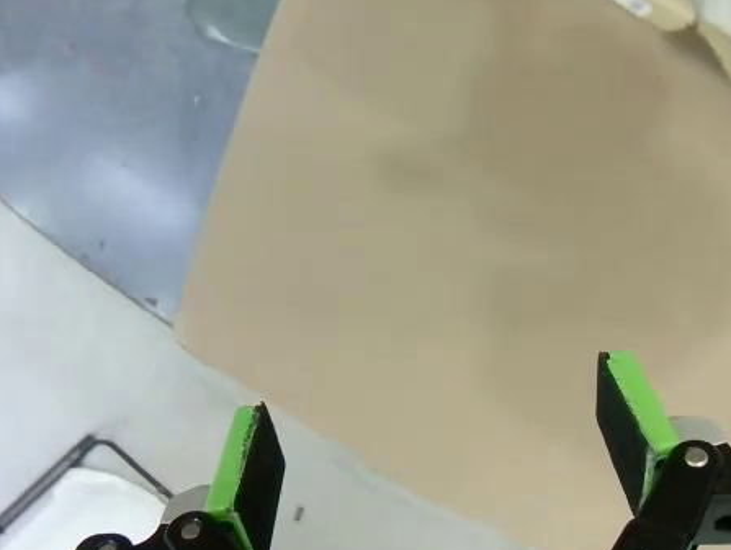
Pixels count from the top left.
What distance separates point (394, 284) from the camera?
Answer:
about 46.1 centimetres
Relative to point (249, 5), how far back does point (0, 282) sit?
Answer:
about 109.6 centimetres
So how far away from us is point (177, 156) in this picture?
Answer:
about 155.6 centimetres
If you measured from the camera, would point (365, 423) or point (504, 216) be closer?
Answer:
point (504, 216)
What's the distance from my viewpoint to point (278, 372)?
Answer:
about 53.3 centimetres
